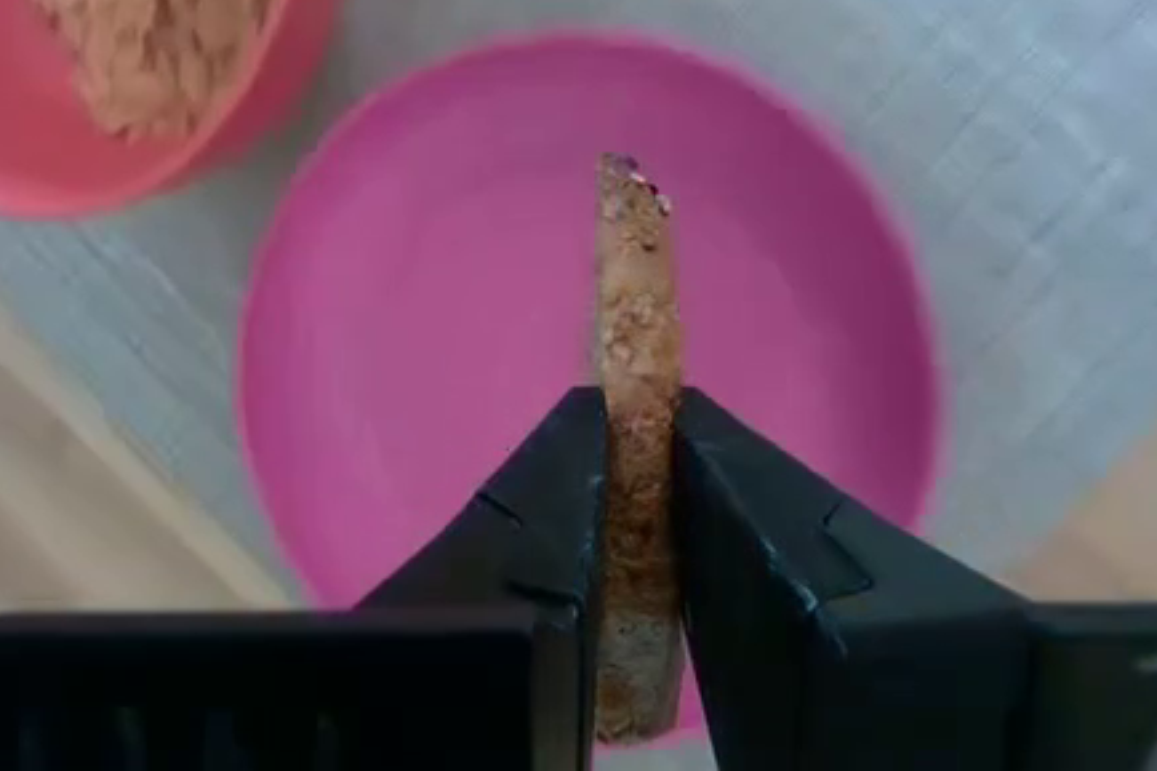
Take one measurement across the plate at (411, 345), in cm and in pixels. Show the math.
Real size ≈ 18.7 cm
Opposite edges: (241, 346), (912, 261)
Size in the image = √((912 − 241)² + (346 − 261)²) = 676 px
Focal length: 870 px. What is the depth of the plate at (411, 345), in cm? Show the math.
Distance from the camera = focal length × real size ÷ size in the image = 870 × 18.7 ÷ 676 = 24.1 cm
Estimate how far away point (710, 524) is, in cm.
8.1
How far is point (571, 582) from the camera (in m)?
0.062
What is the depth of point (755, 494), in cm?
7.6
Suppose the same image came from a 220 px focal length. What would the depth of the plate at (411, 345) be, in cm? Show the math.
Distance from the camera = focal length × real size ÷ size in the image = 220 × 18.7 ÷ 676 = 6.1 cm
